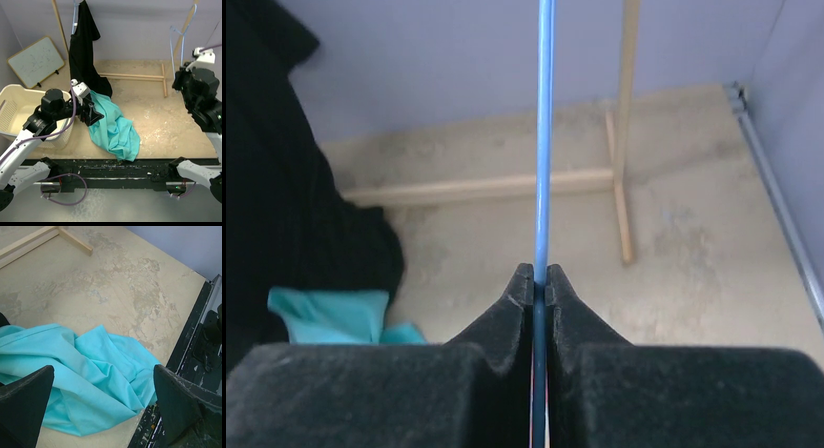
The spot at pixel (661, 332) and the spot at pixel (550, 273): which of them is farther from the lens?

spot at pixel (661, 332)

Estimate depth: the spot at pixel (393, 134). (Unit: mm) Number only.

776

Tell me the distance from the viewpoint to the spot at pixel (633, 113). (Unit: mm) Number only.

712

How distant is the spot at pixel (550, 273) from the spot at pixel (661, 332)? (Unit: mm) Number only.

451

Estimate the camera's range to the spot at pixel (759, 64). (Unit: mm) Number only.

679

What's the 3D distance the spot at pixel (633, 113) to the spot at pixel (683, 158)? (Unit: mm) Number only.

126

If I'm looking through this camera, how far away is the spot at pixel (683, 158)? (Unit: mm) Number only.

651

The spot at pixel (732, 43) is how far from the camera? (Unit: mm) Number only.

655

